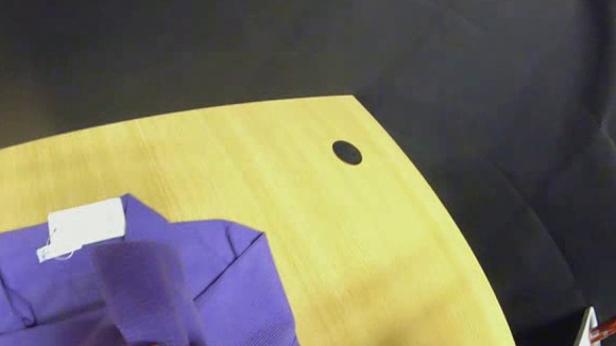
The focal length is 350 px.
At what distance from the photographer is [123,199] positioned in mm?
371

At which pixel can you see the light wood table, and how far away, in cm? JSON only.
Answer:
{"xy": [360, 256], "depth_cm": 45.7}

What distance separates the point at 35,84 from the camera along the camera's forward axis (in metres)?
0.277

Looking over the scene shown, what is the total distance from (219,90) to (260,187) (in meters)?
0.181

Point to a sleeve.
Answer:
(149, 298)

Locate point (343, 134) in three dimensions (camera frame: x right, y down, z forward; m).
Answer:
(0.069, -0.081, 0.630)

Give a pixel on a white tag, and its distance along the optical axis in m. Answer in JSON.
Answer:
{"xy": [85, 226], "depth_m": 0.323}

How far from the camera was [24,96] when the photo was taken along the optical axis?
0.280m

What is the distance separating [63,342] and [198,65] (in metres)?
0.408

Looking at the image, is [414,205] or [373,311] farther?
[414,205]

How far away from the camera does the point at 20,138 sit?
337 mm

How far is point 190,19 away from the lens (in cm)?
33.1

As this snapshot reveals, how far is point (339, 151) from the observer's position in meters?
0.587

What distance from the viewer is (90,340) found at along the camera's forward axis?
0.238 metres

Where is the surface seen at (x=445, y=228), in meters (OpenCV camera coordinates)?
(0.253, 0.098, 0.570)

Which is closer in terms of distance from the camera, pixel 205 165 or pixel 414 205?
pixel 205 165

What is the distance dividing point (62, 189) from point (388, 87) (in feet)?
2.155

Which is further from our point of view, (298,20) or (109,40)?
(298,20)

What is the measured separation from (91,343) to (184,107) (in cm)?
40.5

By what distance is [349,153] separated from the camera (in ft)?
1.949
